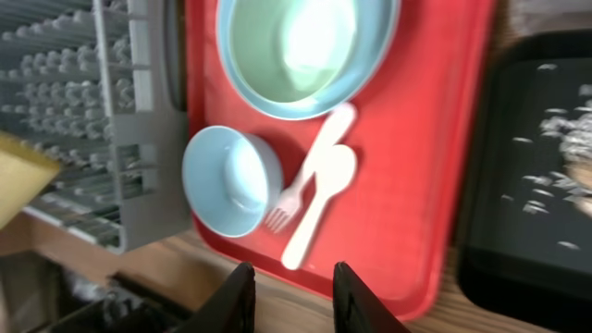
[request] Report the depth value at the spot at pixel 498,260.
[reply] It's roughly 23.8 cm from the lens.
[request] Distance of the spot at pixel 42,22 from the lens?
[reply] Around 44.4 cm.
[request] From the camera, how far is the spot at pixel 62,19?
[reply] 40.7 cm.
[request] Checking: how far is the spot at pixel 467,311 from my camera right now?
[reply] 25.8 cm from the camera.
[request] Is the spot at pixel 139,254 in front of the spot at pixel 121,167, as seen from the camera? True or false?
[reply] false
